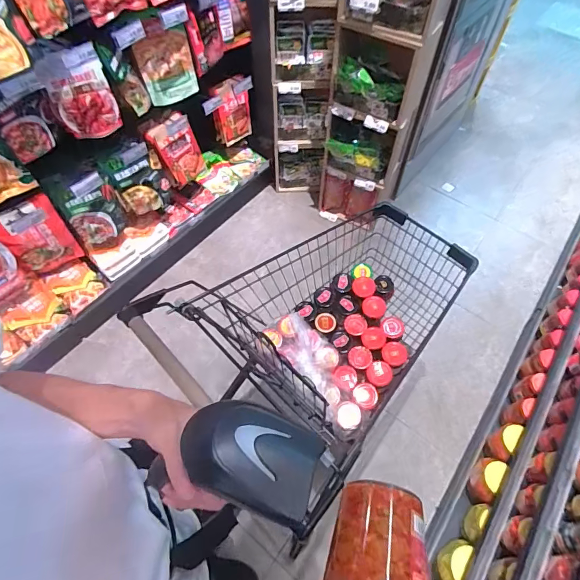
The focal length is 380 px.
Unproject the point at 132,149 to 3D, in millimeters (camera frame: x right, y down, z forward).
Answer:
(-542, -487, 1328)

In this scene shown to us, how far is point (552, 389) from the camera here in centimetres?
110.8

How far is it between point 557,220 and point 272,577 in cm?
200.4

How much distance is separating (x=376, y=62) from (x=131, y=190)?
0.989 metres

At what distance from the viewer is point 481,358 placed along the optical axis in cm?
152.4

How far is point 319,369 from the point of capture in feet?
3.158

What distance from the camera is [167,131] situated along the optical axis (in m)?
1.403

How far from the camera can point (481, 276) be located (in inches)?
71.18

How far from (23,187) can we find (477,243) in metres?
1.878

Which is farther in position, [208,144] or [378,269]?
[208,144]

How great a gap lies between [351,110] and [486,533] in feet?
4.543

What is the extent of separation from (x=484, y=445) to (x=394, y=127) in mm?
1136

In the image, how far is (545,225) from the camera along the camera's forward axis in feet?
6.089

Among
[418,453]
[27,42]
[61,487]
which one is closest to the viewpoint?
[61,487]

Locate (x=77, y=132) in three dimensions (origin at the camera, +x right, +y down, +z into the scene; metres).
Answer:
(-0.658, -0.491, 1.194)

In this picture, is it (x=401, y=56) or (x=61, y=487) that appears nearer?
(x=61, y=487)

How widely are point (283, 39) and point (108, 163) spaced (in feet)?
2.686

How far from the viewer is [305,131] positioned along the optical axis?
172.3cm

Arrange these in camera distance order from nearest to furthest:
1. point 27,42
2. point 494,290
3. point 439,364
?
point 27,42
point 439,364
point 494,290

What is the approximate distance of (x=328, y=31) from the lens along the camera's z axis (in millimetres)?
1423

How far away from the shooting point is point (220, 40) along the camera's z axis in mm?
1372

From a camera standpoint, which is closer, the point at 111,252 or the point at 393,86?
the point at 393,86

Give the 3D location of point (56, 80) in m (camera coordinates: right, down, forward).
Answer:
(-0.644, -0.581, 1.064)
